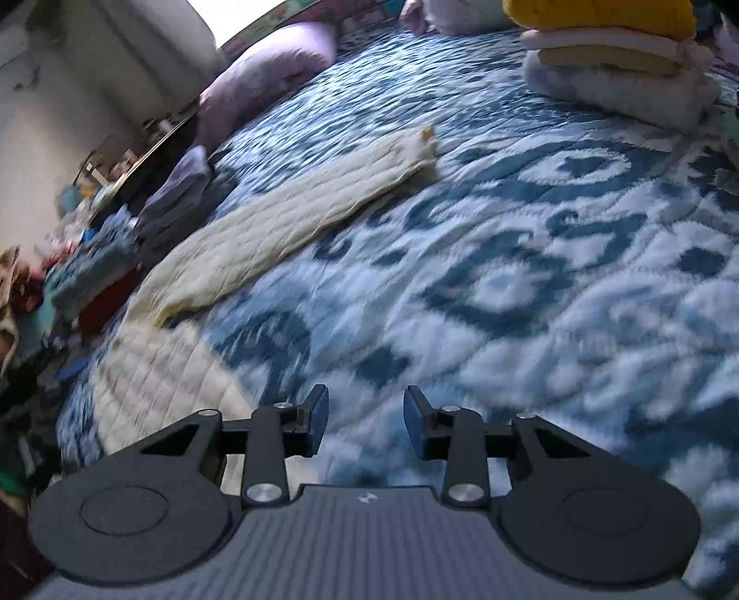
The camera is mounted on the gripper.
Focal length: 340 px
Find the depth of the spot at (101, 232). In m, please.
That's 0.56 m.
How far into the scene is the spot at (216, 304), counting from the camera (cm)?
34 cm, roughly.
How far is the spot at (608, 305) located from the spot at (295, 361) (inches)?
roughly 8 in
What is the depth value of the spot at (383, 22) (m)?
The camera is 1.18 m from the spot at (383, 22).
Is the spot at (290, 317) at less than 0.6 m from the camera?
Yes.
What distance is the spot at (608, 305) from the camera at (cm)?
Around 14 cm.
